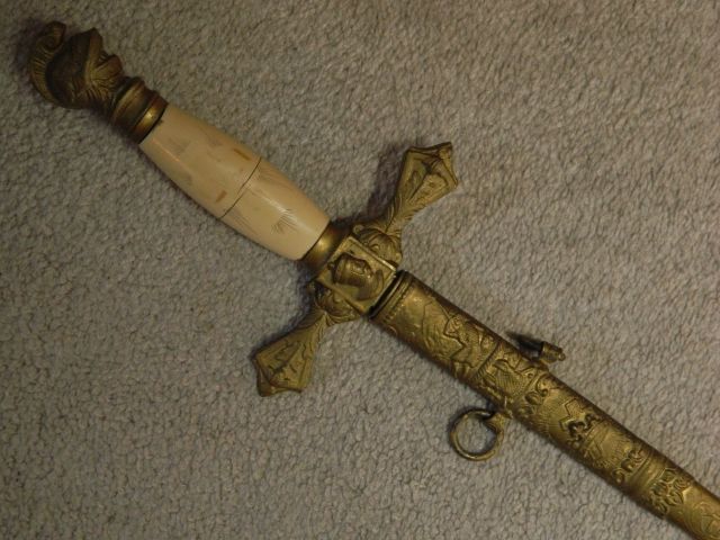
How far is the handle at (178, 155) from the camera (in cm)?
71.5
